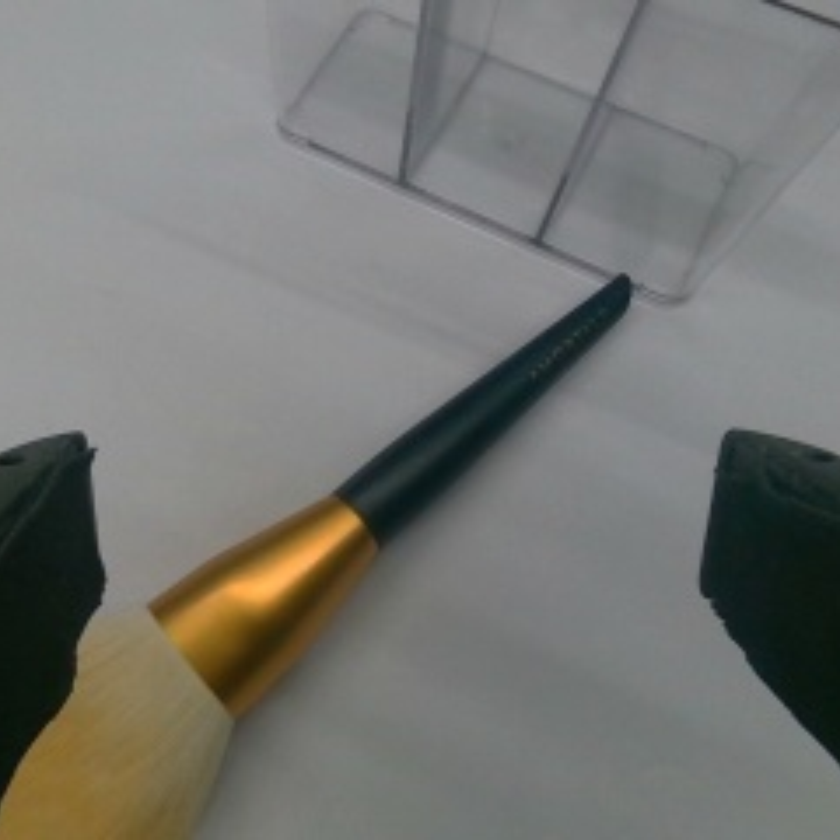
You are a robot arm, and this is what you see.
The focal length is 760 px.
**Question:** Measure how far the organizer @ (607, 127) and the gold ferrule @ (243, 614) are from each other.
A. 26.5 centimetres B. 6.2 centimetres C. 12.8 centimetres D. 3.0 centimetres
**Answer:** C. 12.8 centimetres

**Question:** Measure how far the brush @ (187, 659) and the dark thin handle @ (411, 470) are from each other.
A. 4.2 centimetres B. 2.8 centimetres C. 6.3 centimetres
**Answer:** C. 6.3 centimetres

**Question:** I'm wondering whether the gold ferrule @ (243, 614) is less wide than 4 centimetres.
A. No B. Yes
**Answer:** B. Yes

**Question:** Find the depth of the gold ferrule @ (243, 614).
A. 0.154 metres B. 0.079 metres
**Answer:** A. 0.154 metres

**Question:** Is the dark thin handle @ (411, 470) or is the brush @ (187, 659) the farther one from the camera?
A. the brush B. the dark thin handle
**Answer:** B. the dark thin handle

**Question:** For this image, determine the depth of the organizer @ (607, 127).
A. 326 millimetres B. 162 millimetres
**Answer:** B. 162 millimetres

